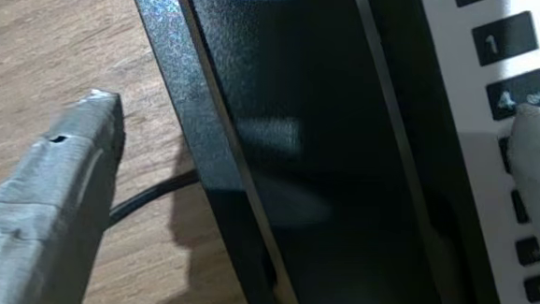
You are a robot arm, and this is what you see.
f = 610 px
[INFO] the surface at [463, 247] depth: 17 cm
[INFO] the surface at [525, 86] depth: 16 cm
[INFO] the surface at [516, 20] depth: 16 cm
